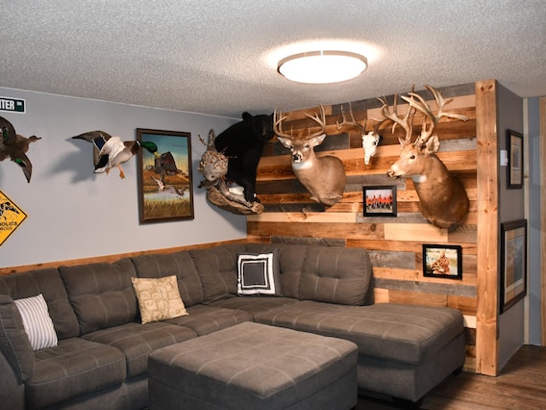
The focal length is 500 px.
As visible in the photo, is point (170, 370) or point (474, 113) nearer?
point (170, 370)

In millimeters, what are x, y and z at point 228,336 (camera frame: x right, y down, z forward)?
(-300, 881, 3331)

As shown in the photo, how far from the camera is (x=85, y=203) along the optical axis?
4.06 metres

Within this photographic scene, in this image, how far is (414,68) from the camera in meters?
3.41

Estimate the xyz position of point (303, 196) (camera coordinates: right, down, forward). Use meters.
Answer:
(0.31, -0.08, 5.08)

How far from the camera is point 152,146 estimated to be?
14.9 ft

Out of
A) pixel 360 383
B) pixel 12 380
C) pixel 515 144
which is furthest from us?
pixel 515 144

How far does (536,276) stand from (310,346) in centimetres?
269

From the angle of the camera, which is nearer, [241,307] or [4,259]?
[4,259]

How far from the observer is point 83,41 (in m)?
2.61

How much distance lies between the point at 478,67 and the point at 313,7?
1.72 m

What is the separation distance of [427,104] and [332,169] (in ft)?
3.37

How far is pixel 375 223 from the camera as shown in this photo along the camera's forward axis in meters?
4.56

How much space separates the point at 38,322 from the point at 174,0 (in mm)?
2294

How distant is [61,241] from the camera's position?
3896 millimetres

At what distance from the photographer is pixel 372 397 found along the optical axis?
360 centimetres

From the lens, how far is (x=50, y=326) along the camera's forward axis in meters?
3.31

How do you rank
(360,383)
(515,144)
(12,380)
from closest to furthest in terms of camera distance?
(12,380)
(360,383)
(515,144)

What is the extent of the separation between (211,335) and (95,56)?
193 cm

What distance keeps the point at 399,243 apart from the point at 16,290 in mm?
3050

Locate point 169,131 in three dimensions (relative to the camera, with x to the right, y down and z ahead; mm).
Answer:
(-981, -698, 4706)

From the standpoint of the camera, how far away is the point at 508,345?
4.20 metres

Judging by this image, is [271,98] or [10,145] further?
[271,98]
